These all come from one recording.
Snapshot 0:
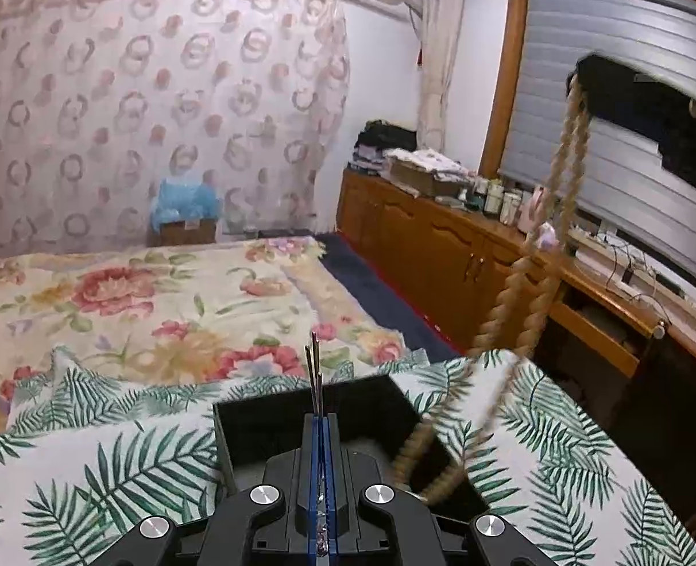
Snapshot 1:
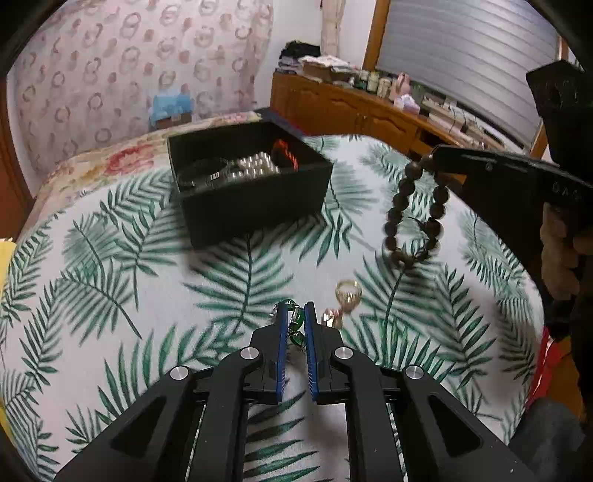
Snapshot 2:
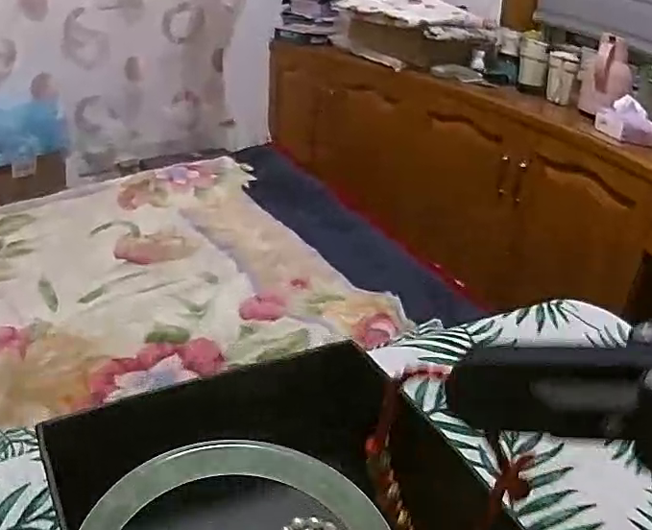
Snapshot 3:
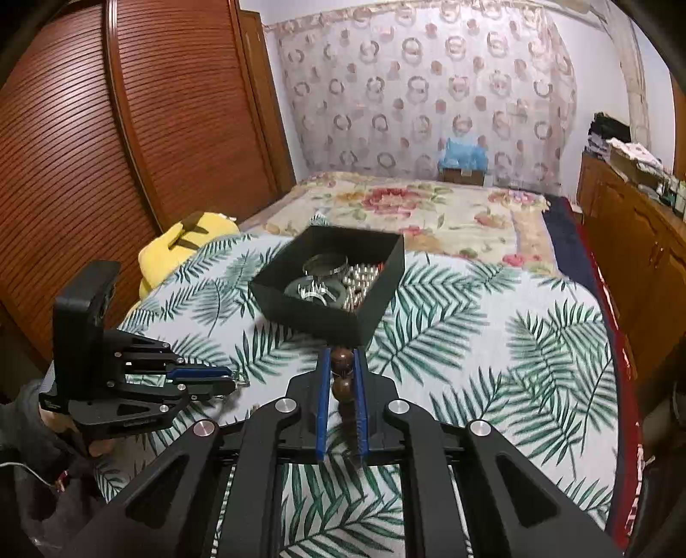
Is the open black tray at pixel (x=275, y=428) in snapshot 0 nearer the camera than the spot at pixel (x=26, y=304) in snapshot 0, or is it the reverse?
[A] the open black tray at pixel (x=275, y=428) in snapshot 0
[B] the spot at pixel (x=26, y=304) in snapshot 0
[A] the open black tray at pixel (x=275, y=428) in snapshot 0
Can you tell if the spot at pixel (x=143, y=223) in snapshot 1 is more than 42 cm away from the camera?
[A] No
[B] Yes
[A] No
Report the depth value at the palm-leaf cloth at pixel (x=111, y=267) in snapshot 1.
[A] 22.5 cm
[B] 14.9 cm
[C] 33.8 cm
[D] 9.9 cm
[B] 14.9 cm
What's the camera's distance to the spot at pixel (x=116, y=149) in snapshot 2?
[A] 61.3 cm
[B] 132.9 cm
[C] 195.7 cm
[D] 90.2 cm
[C] 195.7 cm
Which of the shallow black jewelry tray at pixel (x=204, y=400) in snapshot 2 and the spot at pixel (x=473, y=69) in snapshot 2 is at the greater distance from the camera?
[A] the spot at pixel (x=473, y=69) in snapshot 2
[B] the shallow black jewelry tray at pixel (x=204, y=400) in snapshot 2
[A] the spot at pixel (x=473, y=69) in snapshot 2
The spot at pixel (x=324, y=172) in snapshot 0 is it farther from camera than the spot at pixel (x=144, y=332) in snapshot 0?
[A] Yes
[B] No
[A] Yes
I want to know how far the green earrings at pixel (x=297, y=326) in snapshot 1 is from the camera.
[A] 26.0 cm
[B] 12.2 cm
[B] 12.2 cm
